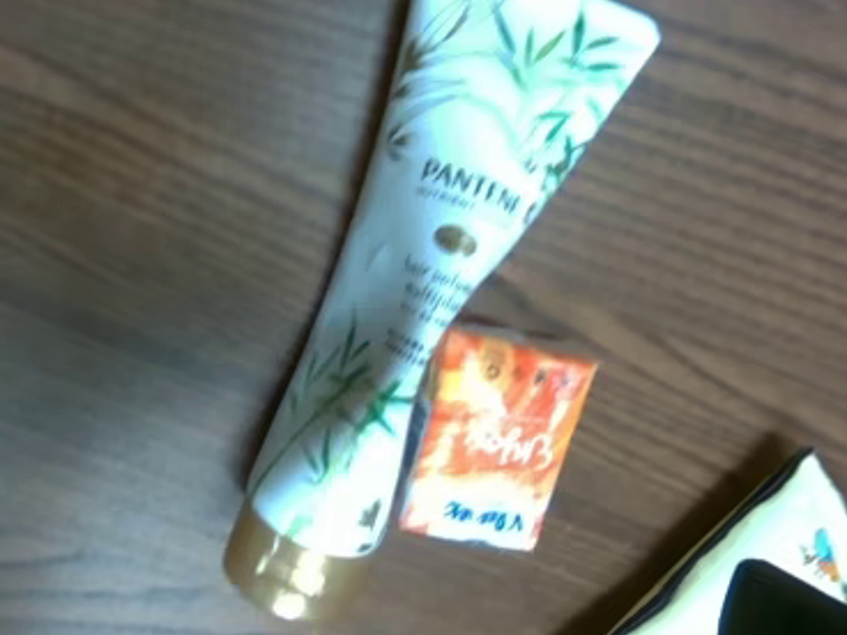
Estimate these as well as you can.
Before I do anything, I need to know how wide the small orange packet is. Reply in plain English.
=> Approximately 4.9 centimeters.
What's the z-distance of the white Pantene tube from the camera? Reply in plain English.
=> Close to 21.4 centimeters.
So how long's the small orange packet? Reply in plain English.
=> Roughly 7.4 centimeters.
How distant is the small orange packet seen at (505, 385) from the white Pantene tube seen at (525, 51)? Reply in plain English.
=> I'd say 10.3 centimeters.
